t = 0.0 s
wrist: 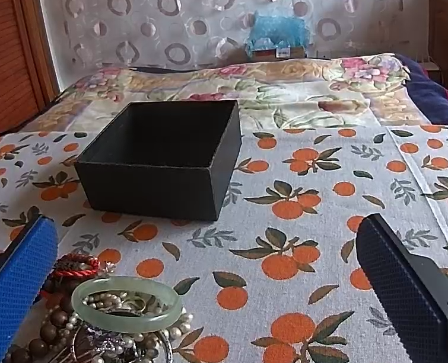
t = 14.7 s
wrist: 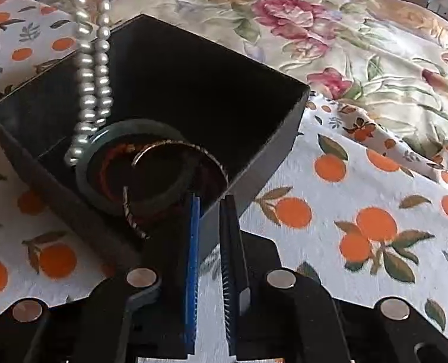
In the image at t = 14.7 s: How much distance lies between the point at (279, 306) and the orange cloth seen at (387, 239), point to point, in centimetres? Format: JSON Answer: {"answer_cm": 15.0}
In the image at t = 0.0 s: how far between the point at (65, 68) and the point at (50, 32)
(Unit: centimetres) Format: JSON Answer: {"answer_cm": 27.3}
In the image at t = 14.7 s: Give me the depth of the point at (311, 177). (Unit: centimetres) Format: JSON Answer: {"answer_cm": 22.7}
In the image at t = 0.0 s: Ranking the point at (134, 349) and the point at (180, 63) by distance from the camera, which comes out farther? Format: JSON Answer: {"answer": "point at (180, 63)"}
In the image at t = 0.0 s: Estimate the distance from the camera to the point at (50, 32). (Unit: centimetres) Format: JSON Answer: {"answer_cm": 209.0}
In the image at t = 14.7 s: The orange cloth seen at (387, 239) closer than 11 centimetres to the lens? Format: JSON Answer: {"answer": false}
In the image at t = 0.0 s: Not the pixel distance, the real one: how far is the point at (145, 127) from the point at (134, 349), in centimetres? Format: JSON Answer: {"answer_cm": 26.5}
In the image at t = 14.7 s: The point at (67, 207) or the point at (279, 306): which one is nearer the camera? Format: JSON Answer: {"answer": "point at (279, 306)"}
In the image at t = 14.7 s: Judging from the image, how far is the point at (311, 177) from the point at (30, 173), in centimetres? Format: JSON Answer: {"answer_cm": 16.3}
